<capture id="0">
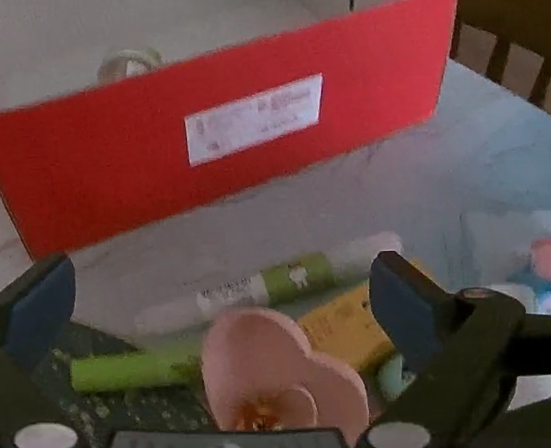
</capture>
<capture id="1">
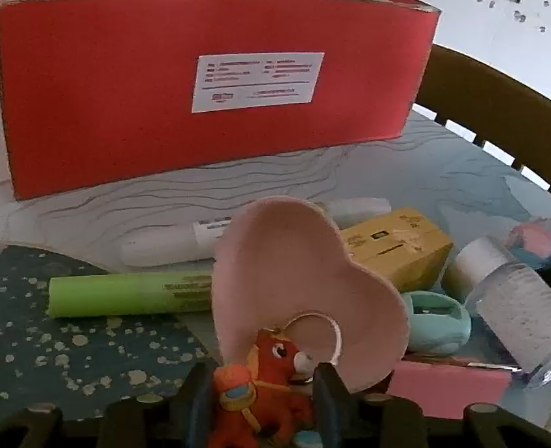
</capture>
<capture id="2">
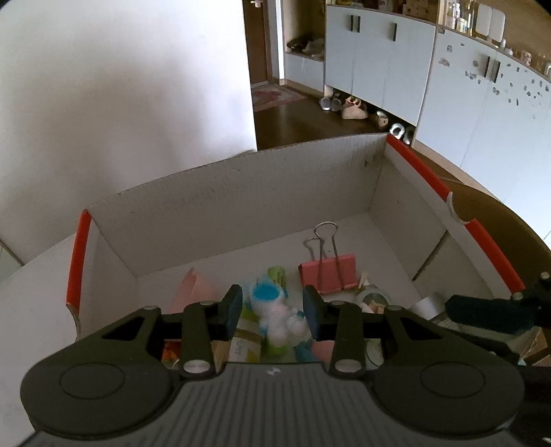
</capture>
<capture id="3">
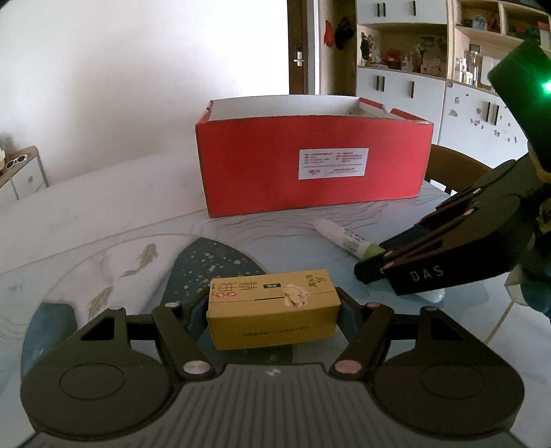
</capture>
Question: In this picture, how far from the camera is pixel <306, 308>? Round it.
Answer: 4 inches

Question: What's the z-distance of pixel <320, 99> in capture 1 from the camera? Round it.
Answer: 11 inches

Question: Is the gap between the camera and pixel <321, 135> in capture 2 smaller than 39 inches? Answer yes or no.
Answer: no

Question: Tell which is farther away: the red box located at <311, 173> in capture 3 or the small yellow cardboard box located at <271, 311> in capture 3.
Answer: the red box

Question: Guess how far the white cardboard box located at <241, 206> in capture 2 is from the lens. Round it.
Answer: 8 inches

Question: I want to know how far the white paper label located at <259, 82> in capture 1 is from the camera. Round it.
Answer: 10 inches

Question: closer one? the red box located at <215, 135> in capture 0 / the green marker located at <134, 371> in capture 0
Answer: the green marker

